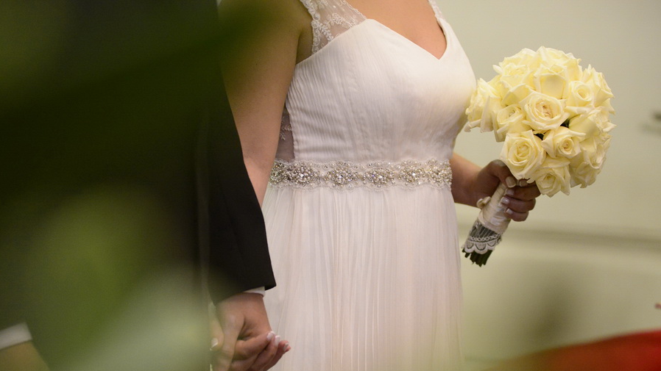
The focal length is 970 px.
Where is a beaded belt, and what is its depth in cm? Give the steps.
Location: (360, 174)
Edge pixels: (270, 174), (450, 174)
Apparent span = 450 - 270 = 180 px
Real span ≈ 30.5 cm
Depth = focal length * real span / apparent span = 970 * 30.5 / 180 = 164.4 cm
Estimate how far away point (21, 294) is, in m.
0.597
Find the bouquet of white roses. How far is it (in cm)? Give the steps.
Location: (540, 131)
Edge pixels: (480, 264), (573, 56)
Apparent span = sqrt((573 - 480)^2 + (264 - 56)^2) = 228 px
Real span ≈ 35.5 cm
Depth = focal length * real span / apparent span = 970 * 35.5 / 228 = 151.0 cm
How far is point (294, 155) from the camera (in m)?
1.641
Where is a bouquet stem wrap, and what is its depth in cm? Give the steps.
Location: (487, 229)
Edge pixels: (472, 263), (505, 185)
Apparent span = sqrt((505 - 472)^2 + (263 - 185)^2) = 85 px
Real span ≈ 14.8 cm
Depth = focal length * real span / apparent span = 970 * 14.8 / 85 = 168.9 cm
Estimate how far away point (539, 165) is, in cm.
151.2
